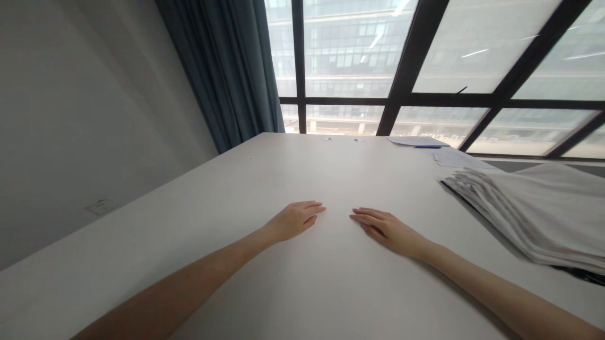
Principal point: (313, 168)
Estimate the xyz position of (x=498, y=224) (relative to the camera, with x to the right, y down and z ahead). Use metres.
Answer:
(0.394, 0.157, 0.315)

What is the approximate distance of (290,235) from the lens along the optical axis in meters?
0.29

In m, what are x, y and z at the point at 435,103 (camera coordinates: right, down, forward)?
(1.013, -0.739, 1.238)

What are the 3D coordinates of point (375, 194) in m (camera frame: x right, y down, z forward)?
(0.190, 0.102, 0.461)

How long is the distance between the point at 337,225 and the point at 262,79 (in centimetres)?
139.1

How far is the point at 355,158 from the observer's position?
68.5 centimetres

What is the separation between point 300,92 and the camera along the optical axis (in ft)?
4.10

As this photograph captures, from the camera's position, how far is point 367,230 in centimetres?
31.7

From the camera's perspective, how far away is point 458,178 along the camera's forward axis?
17.67 inches

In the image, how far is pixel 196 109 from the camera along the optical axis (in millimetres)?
1187

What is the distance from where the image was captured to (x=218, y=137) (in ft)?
4.44

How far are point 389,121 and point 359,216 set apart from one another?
4.456ft

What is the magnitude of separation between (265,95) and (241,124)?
387 millimetres

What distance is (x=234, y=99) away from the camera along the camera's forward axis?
1188mm

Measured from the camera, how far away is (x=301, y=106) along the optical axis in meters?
1.36

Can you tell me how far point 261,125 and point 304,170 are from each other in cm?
97.1
